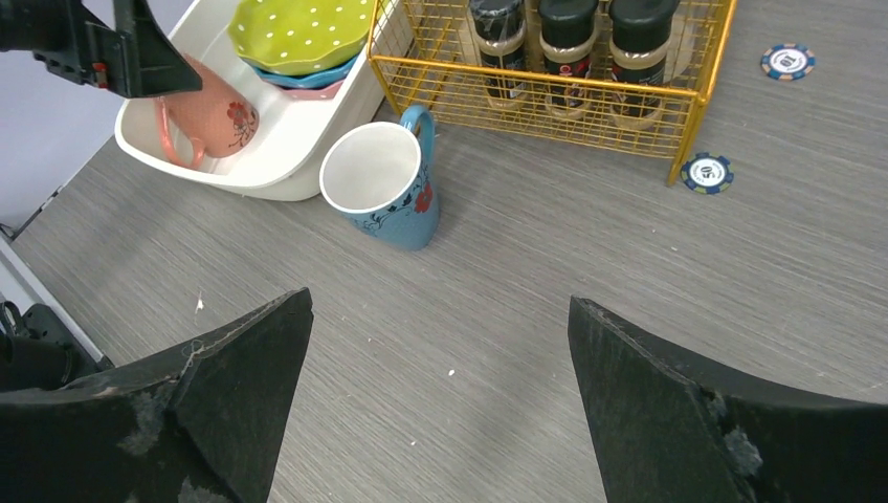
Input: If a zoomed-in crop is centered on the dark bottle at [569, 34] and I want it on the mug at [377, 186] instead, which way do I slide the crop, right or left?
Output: left
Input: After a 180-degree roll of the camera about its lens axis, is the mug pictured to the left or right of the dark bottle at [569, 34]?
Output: right
